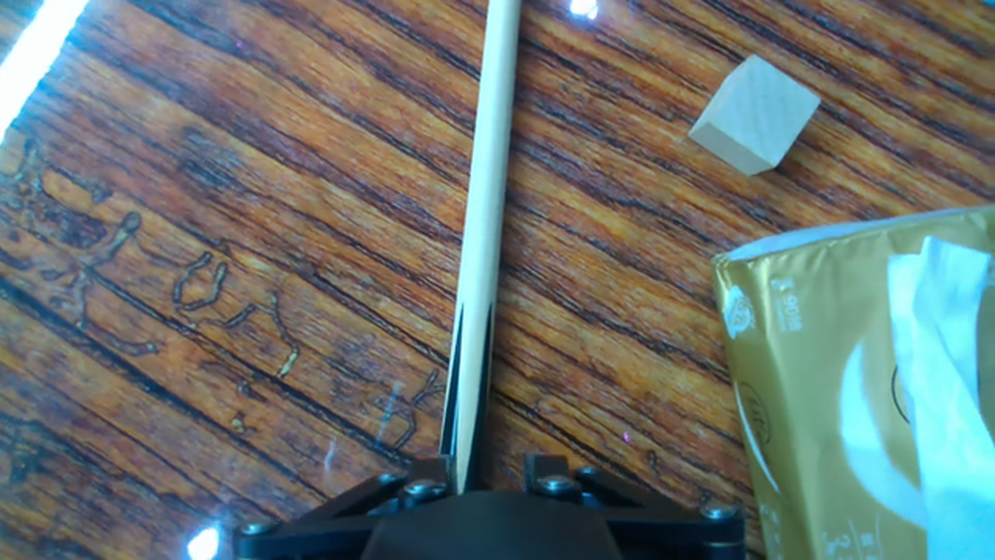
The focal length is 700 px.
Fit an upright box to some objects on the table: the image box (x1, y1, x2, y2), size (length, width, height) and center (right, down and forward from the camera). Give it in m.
- wooden cube: [689, 54, 819, 176]; [0.034, 0.033, 0.031]; [0.095, -0.061, 0.269] m

